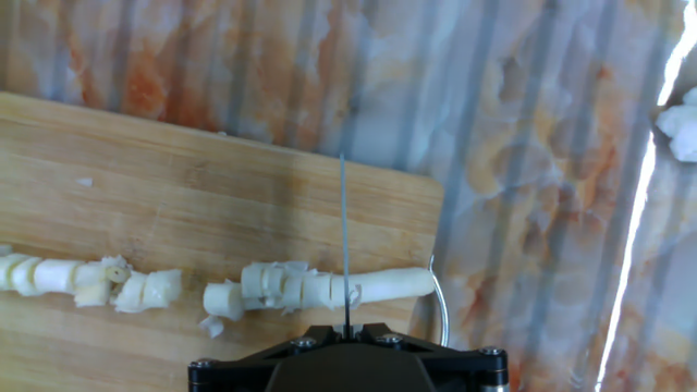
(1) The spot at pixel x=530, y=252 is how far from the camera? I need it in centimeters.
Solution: Its depth is about 35.7 cm.
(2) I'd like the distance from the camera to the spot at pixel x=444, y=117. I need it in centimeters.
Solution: The spot at pixel x=444, y=117 sits about 34.4 cm away.
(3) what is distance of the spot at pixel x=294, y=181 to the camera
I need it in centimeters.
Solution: Maybe 33.0 cm.
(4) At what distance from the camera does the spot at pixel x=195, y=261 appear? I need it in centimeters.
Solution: 33.4 cm, roughly.
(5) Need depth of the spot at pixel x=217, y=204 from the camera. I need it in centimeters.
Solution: Depth: 33.1 cm.
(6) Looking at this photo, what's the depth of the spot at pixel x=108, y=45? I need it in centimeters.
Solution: About 33.5 cm.
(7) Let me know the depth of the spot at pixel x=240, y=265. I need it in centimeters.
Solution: The depth is 33.5 cm.
